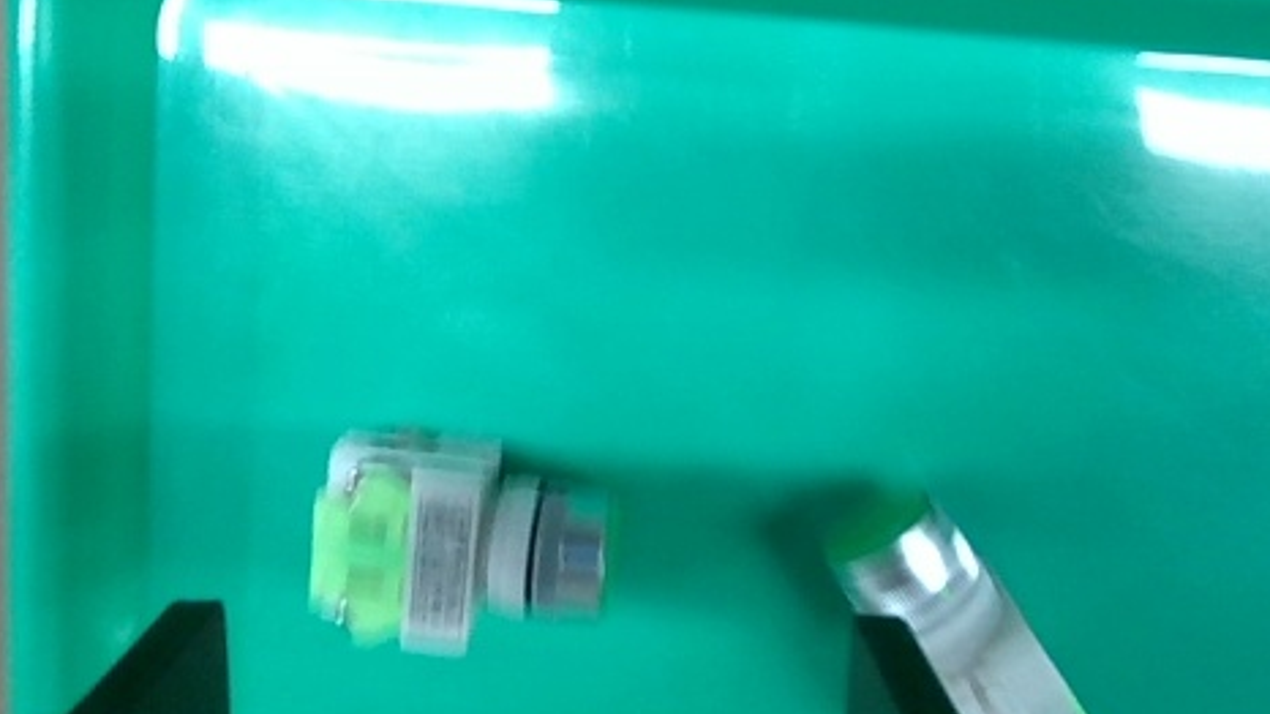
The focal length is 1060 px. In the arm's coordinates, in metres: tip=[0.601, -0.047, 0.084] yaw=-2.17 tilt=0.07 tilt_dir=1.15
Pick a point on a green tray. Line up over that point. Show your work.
Green tray: at (745, 208)
Where the gripper would land: (577, 539)
Error right in the image ≈ 0.037 m
Error up in the image ≈ 0.068 m
Image right, in the arm's axes = (cos(yaw), sin(yaw)) = (cos(-2.17), sin(-2.17)) = (-0.564, -0.826)
Image up, in the arm's axes = (-sin(yaw), cos(yaw)) = (0.826, -0.564)
Move = error right · image right + error up · image up = 0.037 · (-0.564, -0.826) + 0.068 · (0.826, -0.564) = (0.035, -0.069) m
New position = tip + move = (0.601, -0.047) + (0.035, -0.069) = (0.636, -0.116) m
Length of the move = √(0.035² + (-0.069)²) = 0.077 m
Lined up before moving (within 0.02 m)? 0.077 ≥ 0.02, so no
